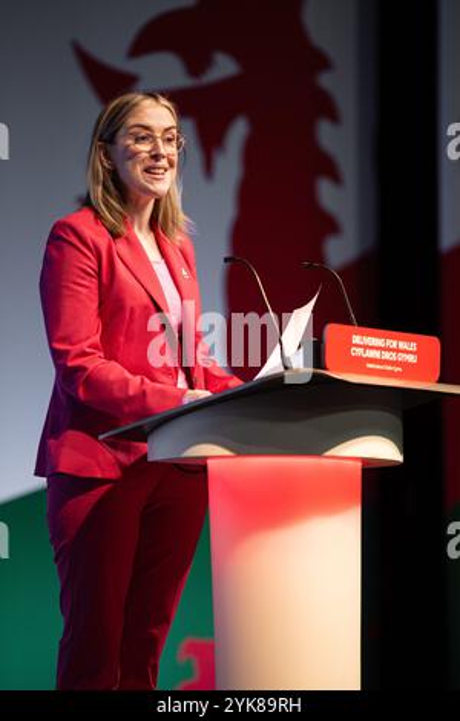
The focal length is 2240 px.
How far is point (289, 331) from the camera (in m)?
5.125
